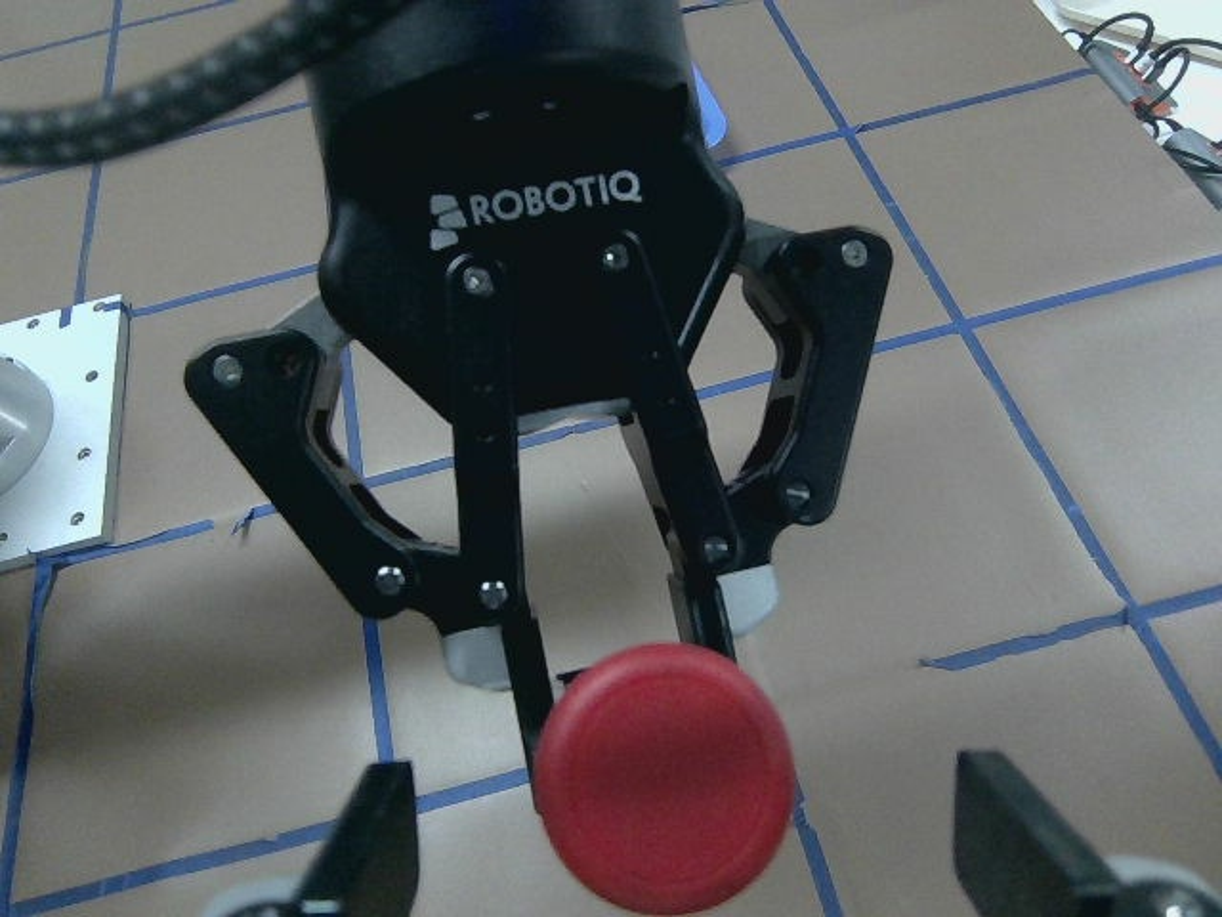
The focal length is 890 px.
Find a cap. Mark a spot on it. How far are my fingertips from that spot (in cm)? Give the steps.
Where the fingertips would meet: at (680, 778), depth ≈ 16.0 cm
Cap: at (661, 768), depth ≈ 13.1 cm
Forward = object depth - fingertip depth = 13.1 - 16.0 = -2.9 cm
Right of the fingertips ≈ -0.5 cm
Down from the fingertips ≈ -1.2 cm
Straight-line distance = √(forward² + right² + down²) = √((-2.9)² + (-0.5)² + (-1.2)²) = 3.2 cm
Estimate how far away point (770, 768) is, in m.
0.131
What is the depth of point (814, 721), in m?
0.544
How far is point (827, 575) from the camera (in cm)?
59.1
